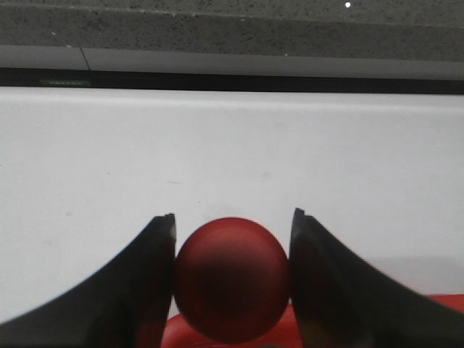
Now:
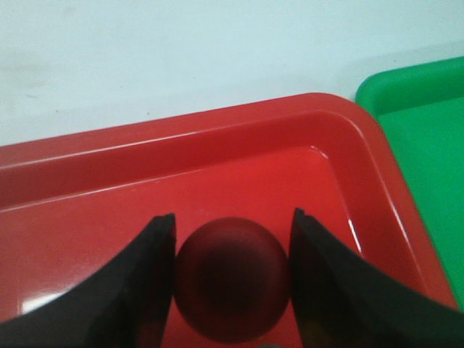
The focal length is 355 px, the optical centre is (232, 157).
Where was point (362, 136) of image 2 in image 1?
out of view
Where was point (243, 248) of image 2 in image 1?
moved
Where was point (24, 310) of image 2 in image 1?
out of view
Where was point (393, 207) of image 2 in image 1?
out of view
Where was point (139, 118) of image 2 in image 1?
hidden
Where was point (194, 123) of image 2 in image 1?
hidden
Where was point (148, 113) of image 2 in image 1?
hidden
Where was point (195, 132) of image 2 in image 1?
hidden
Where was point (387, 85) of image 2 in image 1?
out of view
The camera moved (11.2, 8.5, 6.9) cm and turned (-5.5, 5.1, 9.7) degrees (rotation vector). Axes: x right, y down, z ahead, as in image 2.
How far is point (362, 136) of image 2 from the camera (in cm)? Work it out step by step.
In image 1: out of view, so can't triangulate
Estimated depth: about 20.4 cm
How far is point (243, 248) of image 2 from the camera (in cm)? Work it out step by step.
In image 1: it moved, so can't triangulate
Estimated depth: about 11.1 cm
